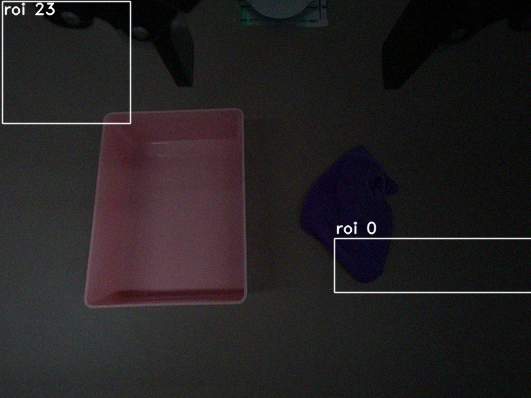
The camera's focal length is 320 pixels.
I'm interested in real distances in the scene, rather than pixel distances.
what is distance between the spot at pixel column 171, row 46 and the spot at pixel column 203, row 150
52.5 cm
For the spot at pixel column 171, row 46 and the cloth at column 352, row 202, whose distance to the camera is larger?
The cloth at column 352, row 202
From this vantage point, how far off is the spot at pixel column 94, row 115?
65.4 cm
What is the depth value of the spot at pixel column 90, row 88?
67.1 cm
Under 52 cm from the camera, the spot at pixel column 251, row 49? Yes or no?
No
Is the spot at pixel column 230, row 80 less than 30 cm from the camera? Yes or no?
No
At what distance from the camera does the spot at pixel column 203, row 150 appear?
63.1 cm
